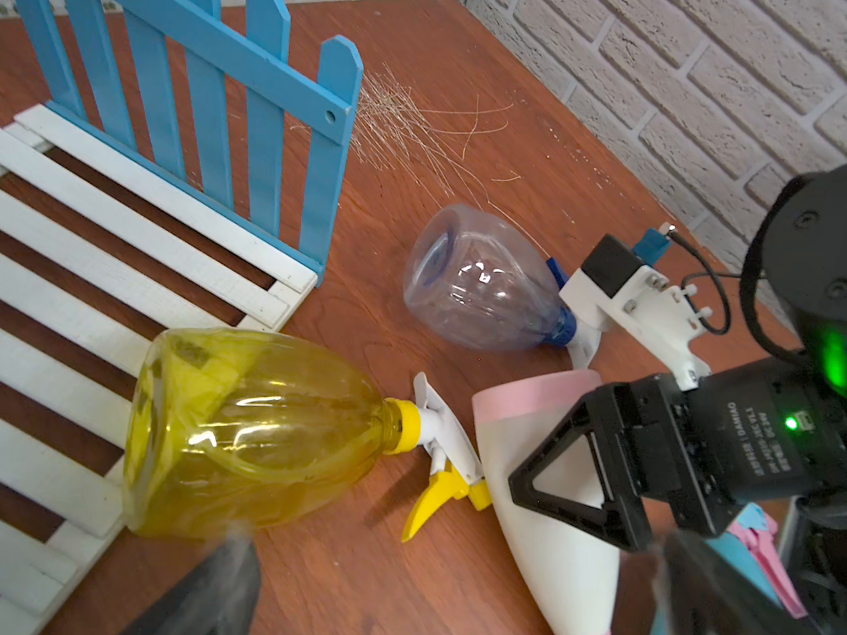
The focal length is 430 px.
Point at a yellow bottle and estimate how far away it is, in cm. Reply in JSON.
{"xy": [260, 423], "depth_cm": 18.1}
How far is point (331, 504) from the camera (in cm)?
26.1
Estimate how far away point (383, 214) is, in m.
0.391
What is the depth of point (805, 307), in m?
0.130
